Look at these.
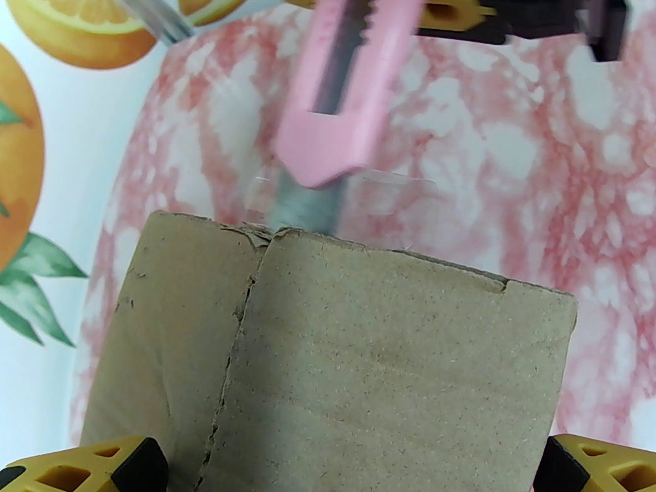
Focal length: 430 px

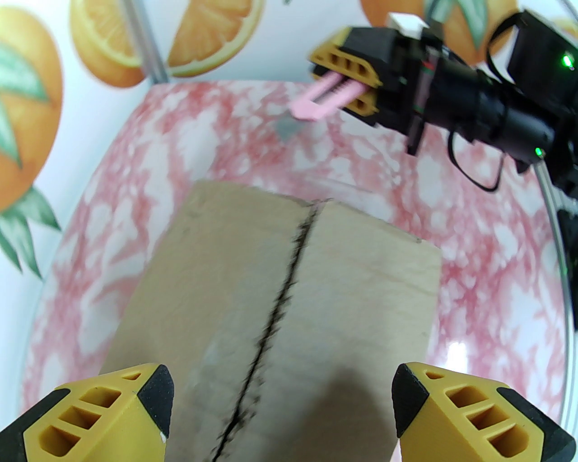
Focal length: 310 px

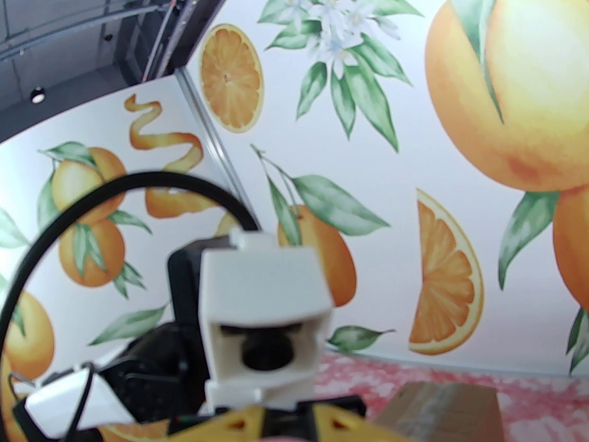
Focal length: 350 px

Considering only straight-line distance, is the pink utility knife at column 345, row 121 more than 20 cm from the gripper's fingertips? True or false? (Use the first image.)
false
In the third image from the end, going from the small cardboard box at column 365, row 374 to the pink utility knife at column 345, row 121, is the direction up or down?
up
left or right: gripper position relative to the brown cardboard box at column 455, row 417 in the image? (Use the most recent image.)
left
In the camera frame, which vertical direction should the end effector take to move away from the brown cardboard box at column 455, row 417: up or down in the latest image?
up
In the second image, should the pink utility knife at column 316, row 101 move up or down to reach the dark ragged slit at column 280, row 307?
down
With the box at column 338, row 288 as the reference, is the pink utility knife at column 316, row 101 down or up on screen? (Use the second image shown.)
up
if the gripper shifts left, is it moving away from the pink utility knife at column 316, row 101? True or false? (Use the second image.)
true
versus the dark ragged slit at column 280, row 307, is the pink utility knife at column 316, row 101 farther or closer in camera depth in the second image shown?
farther
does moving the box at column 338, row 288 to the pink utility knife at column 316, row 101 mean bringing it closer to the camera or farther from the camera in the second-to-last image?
farther
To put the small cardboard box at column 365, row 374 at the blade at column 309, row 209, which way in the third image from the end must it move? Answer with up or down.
up
